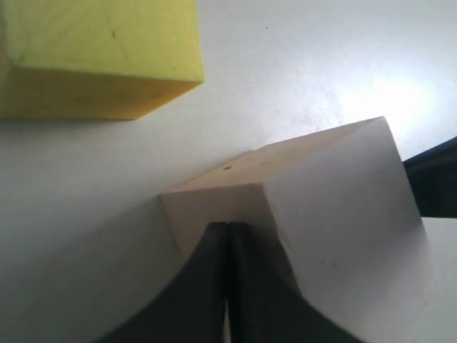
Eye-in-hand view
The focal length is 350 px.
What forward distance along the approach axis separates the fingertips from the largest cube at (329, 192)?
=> 0.012 m in the pointing direction.
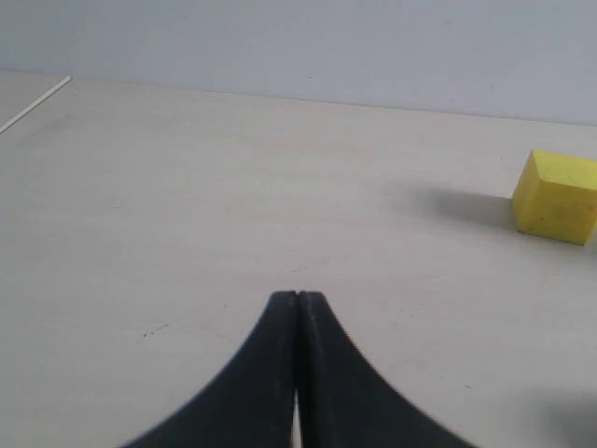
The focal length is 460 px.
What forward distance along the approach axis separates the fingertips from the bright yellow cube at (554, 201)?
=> 0.291 m in the pointing direction.
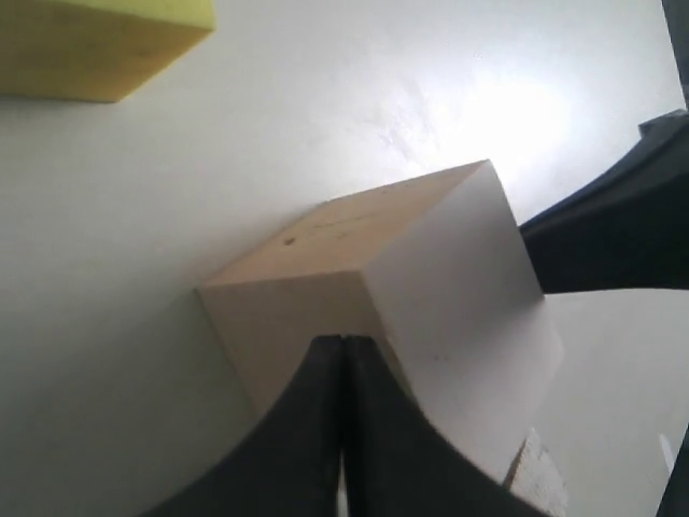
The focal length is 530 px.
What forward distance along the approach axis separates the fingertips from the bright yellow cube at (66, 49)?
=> 0.032 m in the pointing direction.
